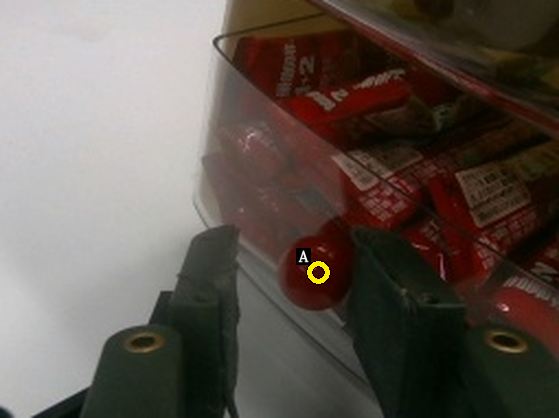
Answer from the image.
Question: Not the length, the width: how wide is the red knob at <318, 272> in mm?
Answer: The red knob at <318, 272> is approximately 13 mm in width.

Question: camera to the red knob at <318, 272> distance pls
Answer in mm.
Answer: The camera's distance to the red knob at <318, 272> comes out to 89 mm.

